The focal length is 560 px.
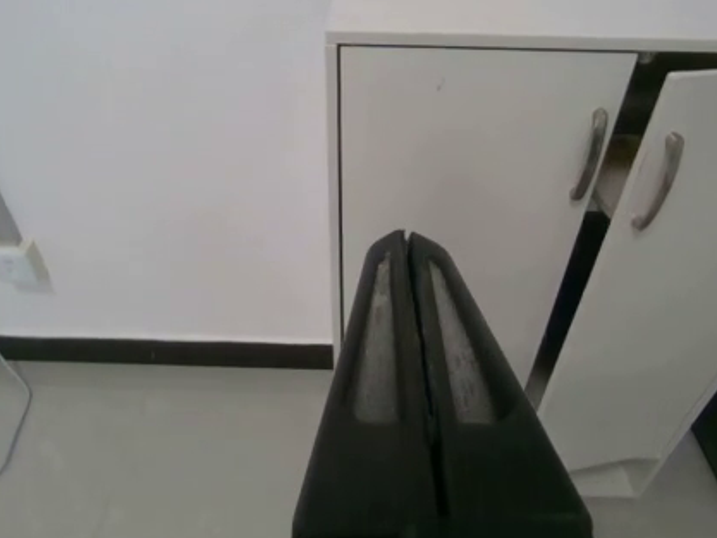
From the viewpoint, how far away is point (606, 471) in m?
1.063

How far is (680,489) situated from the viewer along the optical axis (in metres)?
1.076

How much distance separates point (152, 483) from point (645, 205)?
96.2 centimetres

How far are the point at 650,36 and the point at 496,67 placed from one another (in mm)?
136

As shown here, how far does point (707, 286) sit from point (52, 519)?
1.121 m

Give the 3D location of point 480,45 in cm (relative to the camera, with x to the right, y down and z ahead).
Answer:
(10.6, -19.5, 48.9)

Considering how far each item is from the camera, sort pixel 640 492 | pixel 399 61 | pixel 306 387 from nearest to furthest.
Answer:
pixel 399 61 → pixel 640 492 → pixel 306 387

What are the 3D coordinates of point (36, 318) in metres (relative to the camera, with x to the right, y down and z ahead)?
(-0.679, 0.106, 1.171)

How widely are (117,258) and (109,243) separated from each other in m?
0.038

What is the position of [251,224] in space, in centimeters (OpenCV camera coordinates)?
(-19.2, -7.9, 100.0)

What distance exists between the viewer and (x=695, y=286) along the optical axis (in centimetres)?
68.1

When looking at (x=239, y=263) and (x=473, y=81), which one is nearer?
(x=473, y=81)

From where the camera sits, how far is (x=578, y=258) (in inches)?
27.28

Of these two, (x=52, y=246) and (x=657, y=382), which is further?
(x=52, y=246)

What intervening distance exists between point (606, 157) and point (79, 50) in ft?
2.378

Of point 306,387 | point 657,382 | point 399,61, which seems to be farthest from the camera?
point 306,387

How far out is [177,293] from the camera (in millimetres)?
1117

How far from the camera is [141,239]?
3.373 feet

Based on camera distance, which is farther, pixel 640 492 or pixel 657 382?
pixel 640 492

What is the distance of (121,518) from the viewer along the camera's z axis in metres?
1.005

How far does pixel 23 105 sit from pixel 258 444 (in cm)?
73.0

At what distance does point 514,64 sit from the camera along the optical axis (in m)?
0.502

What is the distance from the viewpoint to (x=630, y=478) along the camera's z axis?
104.7 centimetres
